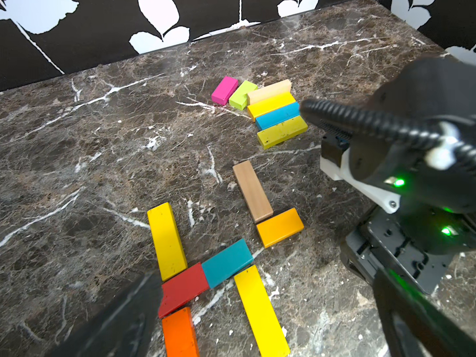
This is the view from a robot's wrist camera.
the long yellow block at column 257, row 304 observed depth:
26 centimetres
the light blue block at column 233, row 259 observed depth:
28 centimetres
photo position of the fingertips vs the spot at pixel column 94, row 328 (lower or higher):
higher
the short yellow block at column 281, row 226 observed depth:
30 centimetres
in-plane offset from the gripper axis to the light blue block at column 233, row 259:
left 4 centimetres, down 15 centimetres
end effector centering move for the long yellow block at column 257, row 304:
left 1 centimetre; down 17 centimetres
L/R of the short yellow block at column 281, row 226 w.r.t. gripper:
right
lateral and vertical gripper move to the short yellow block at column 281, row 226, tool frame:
right 2 centimetres, down 13 centimetres
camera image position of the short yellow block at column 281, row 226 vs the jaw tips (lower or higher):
higher
